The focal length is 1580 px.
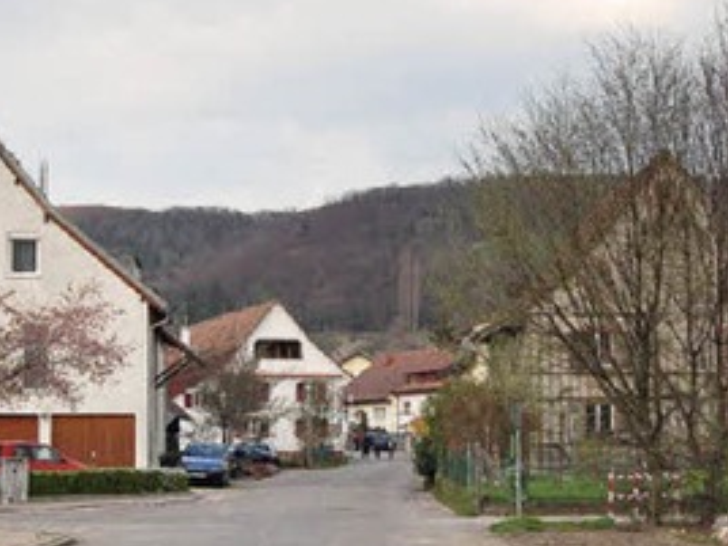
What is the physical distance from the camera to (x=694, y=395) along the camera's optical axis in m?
29.5

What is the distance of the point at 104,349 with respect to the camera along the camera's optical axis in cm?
4790

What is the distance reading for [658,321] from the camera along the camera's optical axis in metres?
29.6

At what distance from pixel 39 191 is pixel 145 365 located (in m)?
6.69

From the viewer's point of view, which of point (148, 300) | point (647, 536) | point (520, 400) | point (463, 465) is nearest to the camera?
point (647, 536)

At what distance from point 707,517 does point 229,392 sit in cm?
4195

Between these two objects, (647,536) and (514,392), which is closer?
(647,536)

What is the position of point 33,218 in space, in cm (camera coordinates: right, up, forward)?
(-1065, 174, 5162)

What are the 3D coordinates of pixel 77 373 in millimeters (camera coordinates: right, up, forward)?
(-8910, -3136, 49451)

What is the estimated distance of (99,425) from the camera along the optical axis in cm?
5136

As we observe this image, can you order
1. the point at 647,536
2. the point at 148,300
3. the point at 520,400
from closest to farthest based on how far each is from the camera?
the point at 647,536 → the point at 520,400 → the point at 148,300

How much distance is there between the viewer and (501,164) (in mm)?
30750

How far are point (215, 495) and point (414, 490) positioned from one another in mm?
7820

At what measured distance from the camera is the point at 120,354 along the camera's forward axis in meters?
50.3

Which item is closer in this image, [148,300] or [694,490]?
[694,490]

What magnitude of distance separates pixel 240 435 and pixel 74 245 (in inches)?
1085

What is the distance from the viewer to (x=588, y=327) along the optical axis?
29.8 metres

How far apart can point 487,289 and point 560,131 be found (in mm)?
3341

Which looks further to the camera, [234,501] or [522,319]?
[234,501]

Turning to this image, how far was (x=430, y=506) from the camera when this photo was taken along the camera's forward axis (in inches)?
1604

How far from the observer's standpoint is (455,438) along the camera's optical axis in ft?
140

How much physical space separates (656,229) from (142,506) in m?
16.9

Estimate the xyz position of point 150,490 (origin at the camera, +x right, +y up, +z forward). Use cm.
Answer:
(-608, -621, 4515)
